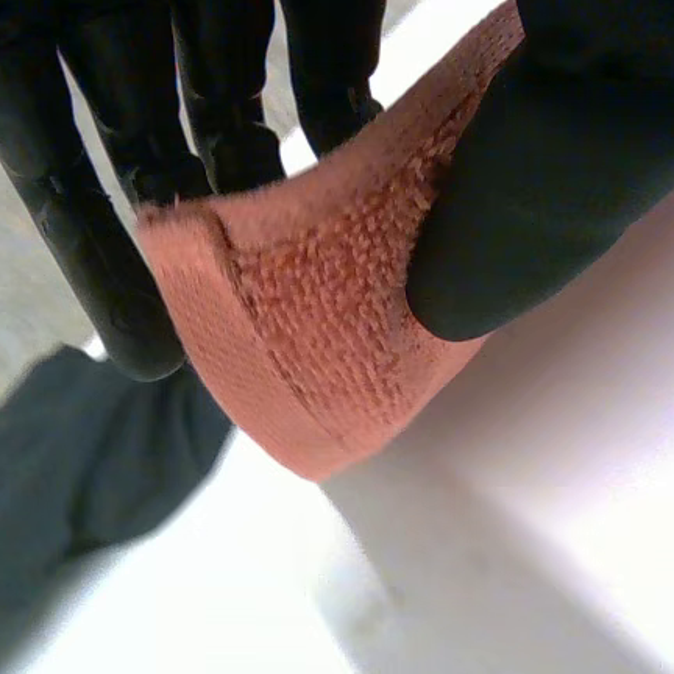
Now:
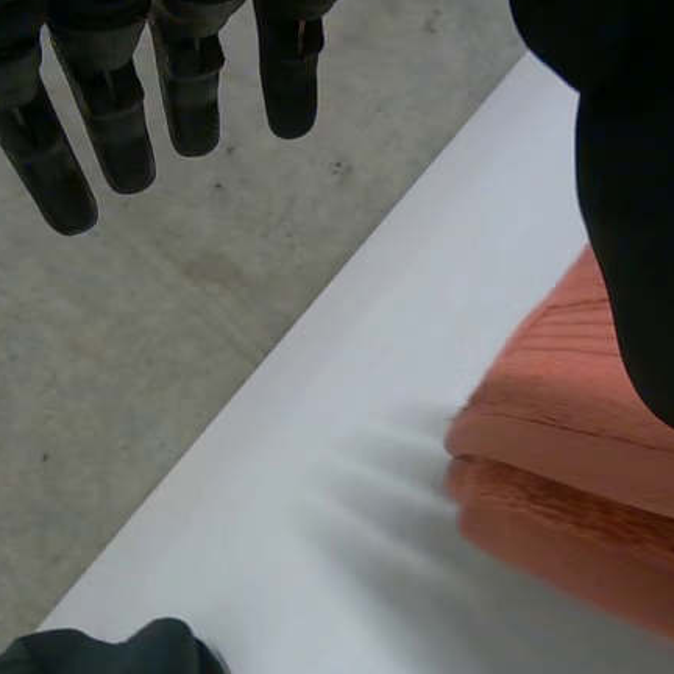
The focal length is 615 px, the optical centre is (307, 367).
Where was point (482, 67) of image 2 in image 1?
out of view
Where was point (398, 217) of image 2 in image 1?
[422, 16]
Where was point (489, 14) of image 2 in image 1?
out of view
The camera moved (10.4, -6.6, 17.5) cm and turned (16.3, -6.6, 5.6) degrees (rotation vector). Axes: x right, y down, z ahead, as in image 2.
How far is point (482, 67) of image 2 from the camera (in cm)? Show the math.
Match in image 1: out of view, so can't triangulate
Depth by eye ≈ 71.7 cm
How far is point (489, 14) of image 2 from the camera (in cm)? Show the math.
Match in image 1: out of view, so can't triangulate
Depth by eye ≈ 71.6 cm
